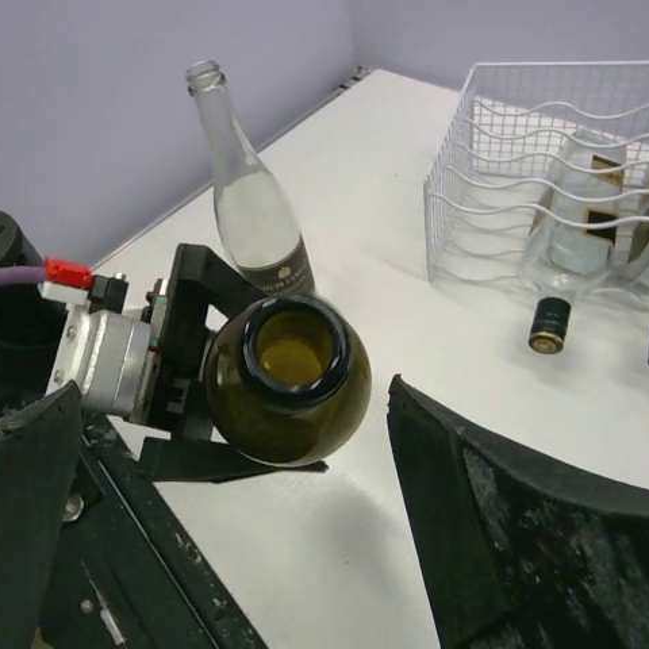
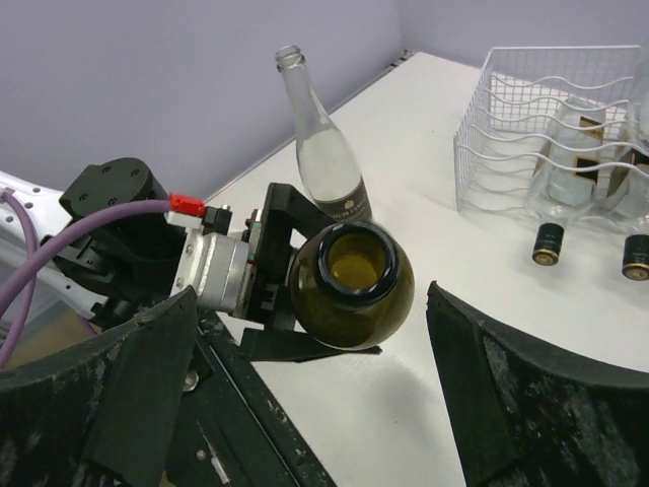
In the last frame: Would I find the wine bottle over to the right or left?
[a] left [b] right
b
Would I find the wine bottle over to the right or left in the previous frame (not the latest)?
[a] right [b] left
a
